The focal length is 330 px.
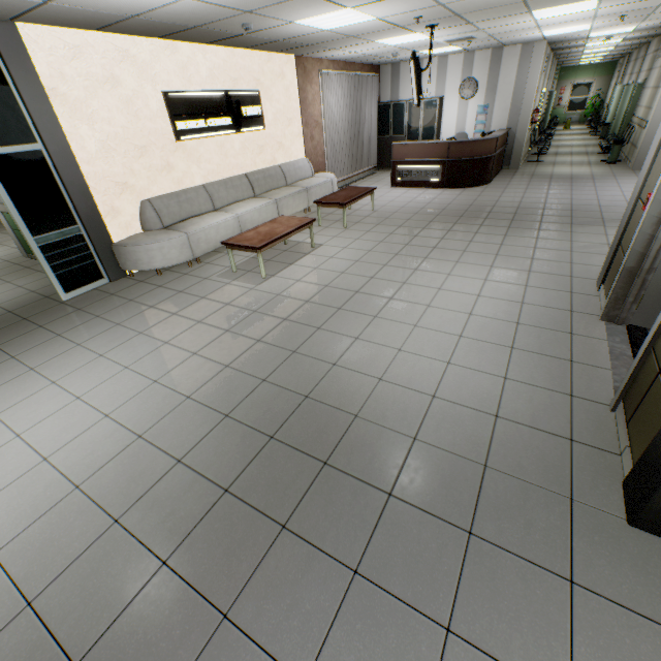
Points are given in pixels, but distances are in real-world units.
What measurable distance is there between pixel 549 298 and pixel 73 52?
708 centimetres

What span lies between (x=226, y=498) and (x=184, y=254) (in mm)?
4562

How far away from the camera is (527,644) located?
153cm

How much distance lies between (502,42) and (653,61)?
6.03 metres

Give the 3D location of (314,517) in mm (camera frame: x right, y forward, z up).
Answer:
(-101, 2086, -1183)

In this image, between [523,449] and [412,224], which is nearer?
[523,449]

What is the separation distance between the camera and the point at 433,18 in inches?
220

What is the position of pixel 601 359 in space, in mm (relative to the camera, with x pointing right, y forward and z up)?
(2533, 3088, -275)

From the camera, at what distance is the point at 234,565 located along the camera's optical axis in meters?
1.90

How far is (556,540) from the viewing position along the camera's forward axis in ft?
6.16

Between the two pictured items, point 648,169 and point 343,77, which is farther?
point 343,77

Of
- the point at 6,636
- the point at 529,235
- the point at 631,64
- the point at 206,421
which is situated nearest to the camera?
the point at 6,636

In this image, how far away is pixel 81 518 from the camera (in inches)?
86.5

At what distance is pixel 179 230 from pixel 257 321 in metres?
2.81

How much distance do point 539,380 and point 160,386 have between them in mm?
3539

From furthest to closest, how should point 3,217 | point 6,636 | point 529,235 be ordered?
1. point 3,217
2. point 529,235
3. point 6,636

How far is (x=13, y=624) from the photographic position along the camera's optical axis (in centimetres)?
175

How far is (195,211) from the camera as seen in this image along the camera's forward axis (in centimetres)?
631

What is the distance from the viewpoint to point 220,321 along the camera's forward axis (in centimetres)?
421

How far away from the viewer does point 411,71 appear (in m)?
6.99

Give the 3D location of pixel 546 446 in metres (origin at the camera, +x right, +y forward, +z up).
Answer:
(1.56, 2.38, -0.84)

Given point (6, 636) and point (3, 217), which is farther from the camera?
point (3, 217)

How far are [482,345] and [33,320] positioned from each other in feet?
19.2
